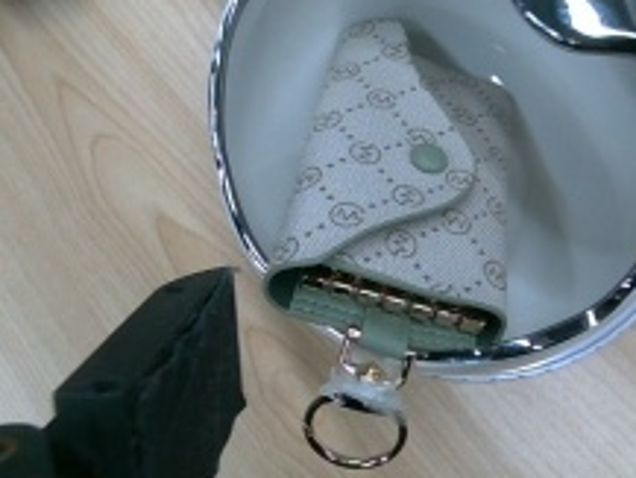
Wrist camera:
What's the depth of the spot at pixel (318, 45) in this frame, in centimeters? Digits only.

21.0

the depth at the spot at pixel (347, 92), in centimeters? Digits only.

19.2

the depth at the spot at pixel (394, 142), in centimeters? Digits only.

17.9

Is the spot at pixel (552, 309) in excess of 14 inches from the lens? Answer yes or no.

No.

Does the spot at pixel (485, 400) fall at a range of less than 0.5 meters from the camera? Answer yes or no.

Yes.

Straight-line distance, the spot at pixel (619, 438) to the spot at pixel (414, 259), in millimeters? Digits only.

127

